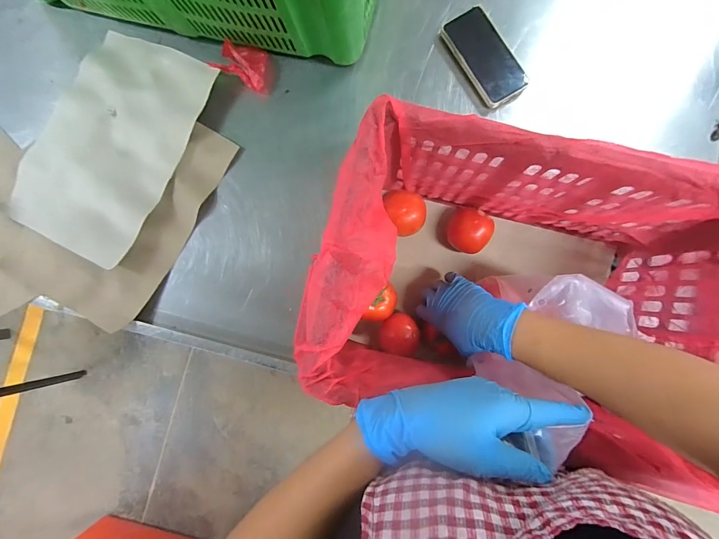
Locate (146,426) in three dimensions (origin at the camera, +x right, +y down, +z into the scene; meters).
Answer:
(-0.877, 0.646, 1.341)

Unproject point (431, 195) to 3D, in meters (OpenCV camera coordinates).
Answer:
(0.108, -0.111, 0.491)

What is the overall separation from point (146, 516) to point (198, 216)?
4.821 feet

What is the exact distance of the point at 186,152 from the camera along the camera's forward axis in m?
0.536

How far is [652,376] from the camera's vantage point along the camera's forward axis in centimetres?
24.2

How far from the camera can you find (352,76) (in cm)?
55.1

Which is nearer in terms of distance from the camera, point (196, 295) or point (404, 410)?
point (404, 410)

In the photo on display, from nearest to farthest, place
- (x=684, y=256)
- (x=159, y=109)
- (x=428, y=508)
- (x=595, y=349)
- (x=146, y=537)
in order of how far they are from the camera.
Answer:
(x=428, y=508)
(x=595, y=349)
(x=684, y=256)
(x=159, y=109)
(x=146, y=537)

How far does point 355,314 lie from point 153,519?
1.654 meters

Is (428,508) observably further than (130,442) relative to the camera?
No

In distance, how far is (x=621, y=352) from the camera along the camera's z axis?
0.849 feet

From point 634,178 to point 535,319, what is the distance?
6.33 inches

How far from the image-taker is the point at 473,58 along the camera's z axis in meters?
0.529

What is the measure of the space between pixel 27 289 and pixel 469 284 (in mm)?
692

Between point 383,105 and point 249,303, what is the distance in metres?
0.367

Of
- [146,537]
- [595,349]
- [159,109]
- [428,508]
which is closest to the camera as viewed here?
[428,508]

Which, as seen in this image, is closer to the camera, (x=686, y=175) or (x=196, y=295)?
(x=686, y=175)

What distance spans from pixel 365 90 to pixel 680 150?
54.0 cm

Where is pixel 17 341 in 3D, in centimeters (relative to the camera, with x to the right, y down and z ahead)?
(-143.9, 30.2, 137.2)

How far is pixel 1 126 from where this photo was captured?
57.2 cm

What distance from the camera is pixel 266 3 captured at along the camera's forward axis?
0.428m

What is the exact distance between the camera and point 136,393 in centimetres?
133.1

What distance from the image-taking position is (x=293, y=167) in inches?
21.24
